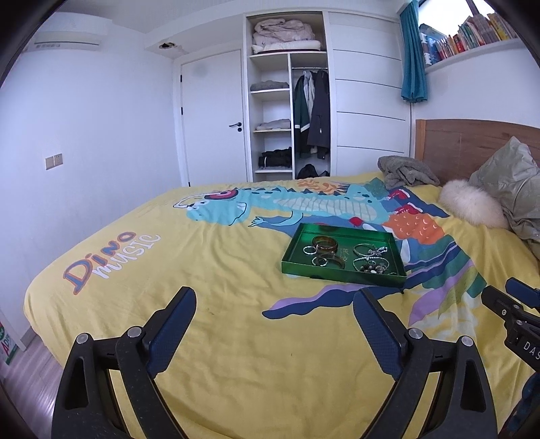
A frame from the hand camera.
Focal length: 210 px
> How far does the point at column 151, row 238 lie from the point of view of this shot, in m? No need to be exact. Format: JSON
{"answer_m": 0.67}
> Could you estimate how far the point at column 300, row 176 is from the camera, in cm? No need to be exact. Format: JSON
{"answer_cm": 197}
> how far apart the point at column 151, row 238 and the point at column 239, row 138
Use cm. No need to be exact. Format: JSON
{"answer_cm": 191}
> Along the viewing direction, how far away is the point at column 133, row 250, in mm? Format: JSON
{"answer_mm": 595}
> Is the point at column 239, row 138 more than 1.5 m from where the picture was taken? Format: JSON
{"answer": true}
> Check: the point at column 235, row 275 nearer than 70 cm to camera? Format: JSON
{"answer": true}
